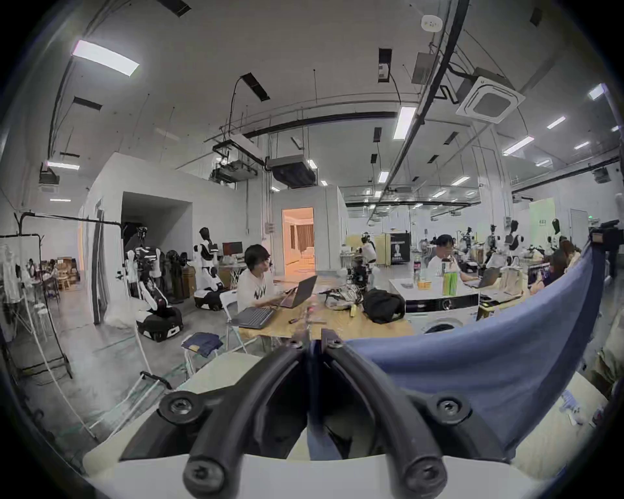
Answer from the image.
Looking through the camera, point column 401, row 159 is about 4.86 m away.
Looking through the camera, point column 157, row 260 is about 2.09 m away.
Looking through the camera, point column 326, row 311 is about 1.20 m away.
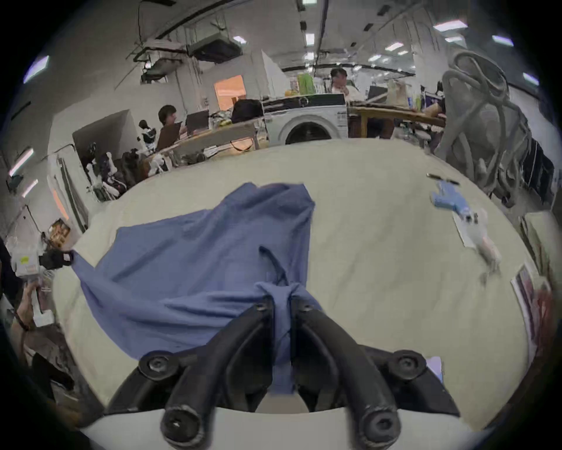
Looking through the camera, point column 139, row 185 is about 0.97 m away.
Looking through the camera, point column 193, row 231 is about 0.29 m away.
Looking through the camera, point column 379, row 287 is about 0.18 m away.
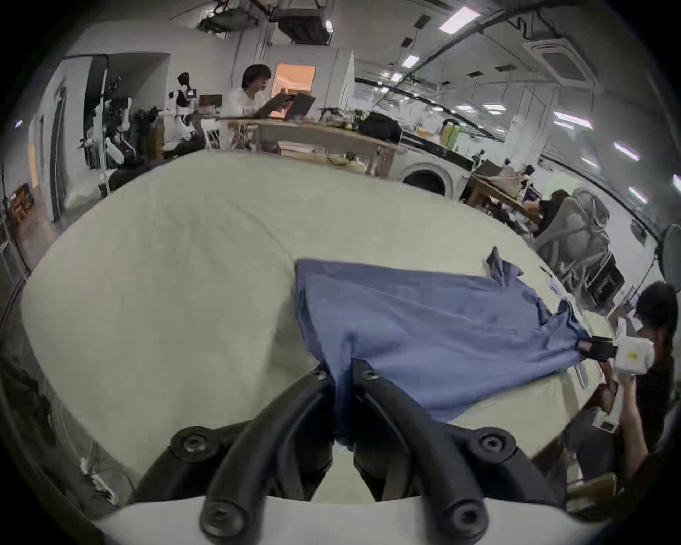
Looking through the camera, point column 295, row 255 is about 0.31 m away.
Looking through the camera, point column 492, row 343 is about 0.25 m away.
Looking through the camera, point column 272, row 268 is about 0.28 m away.
